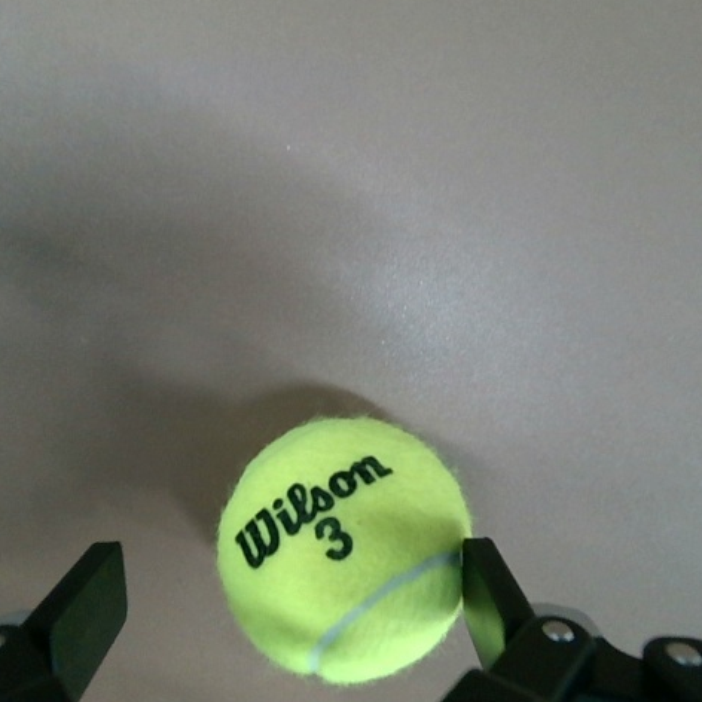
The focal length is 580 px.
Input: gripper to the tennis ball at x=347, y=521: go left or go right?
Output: right
